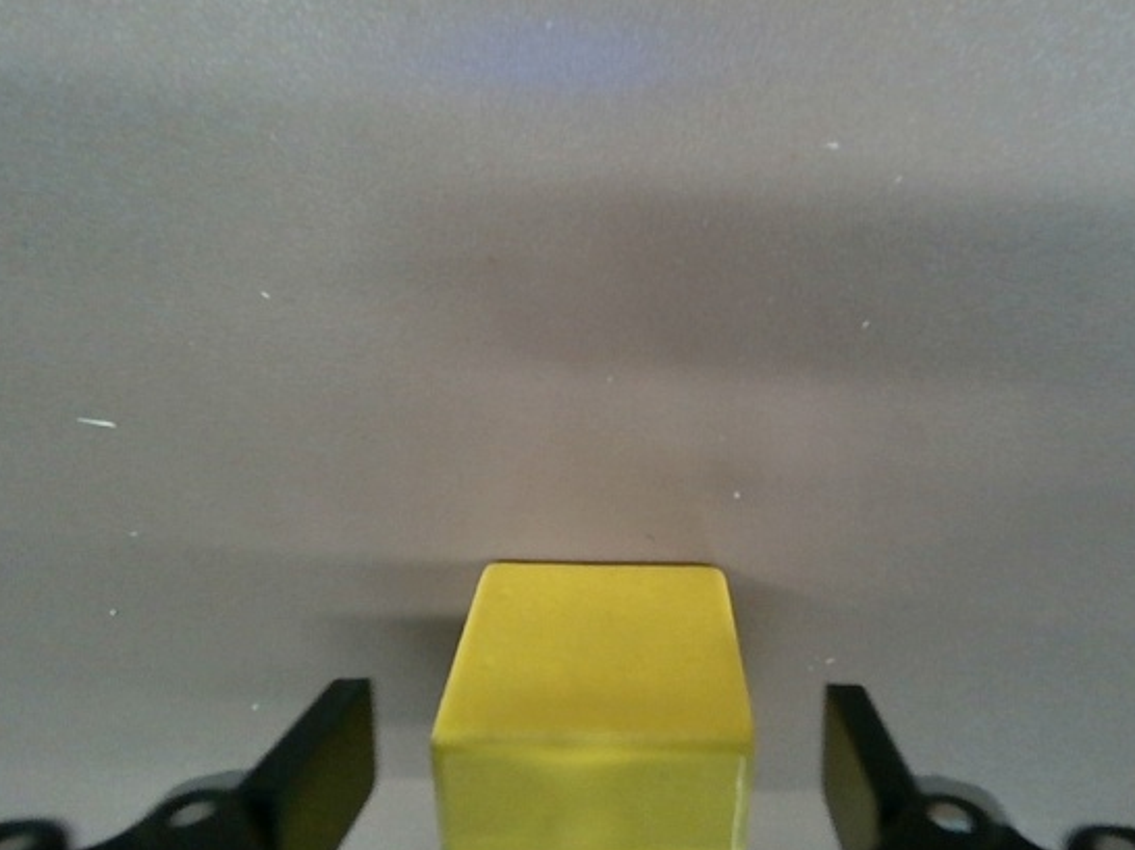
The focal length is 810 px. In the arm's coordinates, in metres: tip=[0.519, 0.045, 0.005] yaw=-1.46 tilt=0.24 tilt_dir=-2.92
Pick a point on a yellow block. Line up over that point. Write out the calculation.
Yellow block: pixel (595, 734)
Spot straight below the gripper: (607, 707)
Error right in the picture ≈ 0.000 m
Error up in the picture ≈ 0.024 m, after correcting for the viewing angle (in raw pixels, the point is below the landing spot)
Picture right, in the arm's axes = (cos(yaw), sin(yaw)) = (cos(-1.46), sin(-1.46)) = (0.111, -0.994)
Picture up, in the arm's axes = (-sin(yaw), cos(yaw)) = (0.994, 0.111)
Move = error right × picture right + error up × picture up = 0.000 × (0.111, -0.994) + 0.024 × (0.994, 0.111) = (0.024, 0.003) m
New position = tip + move = (0.519, 0.045) + (0.024, 0.003) = (0.543, 0.048) m
Distance to move = √(0.024² + 0.003²) = 0.024 m
Lined up before the move (within 0.02 m)? 0.024 ≥ 0.02, so no
